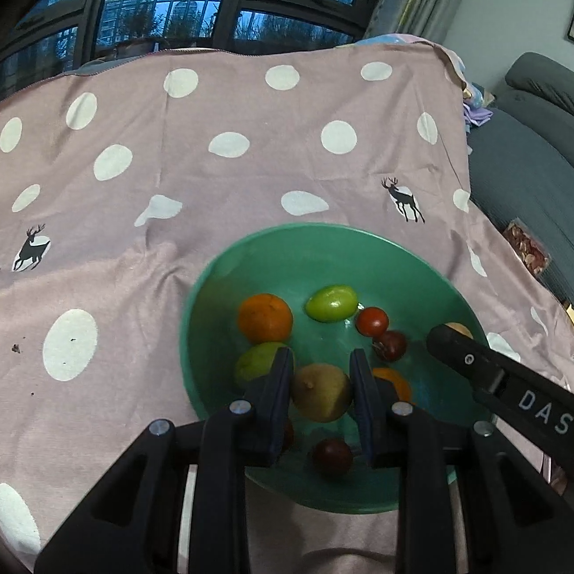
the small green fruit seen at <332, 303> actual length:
4.7cm
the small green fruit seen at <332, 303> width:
3.1cm
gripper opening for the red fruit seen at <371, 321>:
2.8cm
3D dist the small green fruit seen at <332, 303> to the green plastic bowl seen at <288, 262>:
5.2cm
